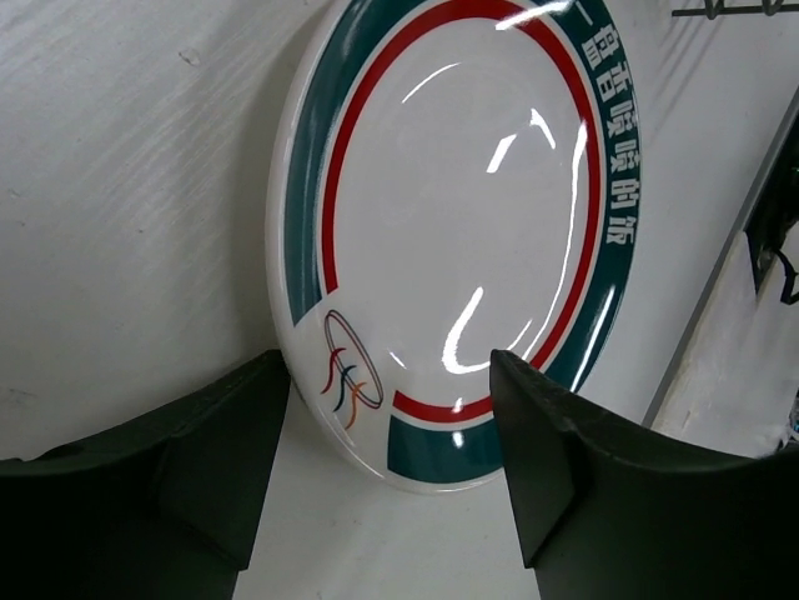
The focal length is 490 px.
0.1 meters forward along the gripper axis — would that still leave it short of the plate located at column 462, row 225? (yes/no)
no
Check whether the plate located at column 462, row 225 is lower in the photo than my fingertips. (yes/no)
no
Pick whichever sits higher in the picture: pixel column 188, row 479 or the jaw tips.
the jaw tips
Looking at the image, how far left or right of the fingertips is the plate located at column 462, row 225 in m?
right by 0.029 meters
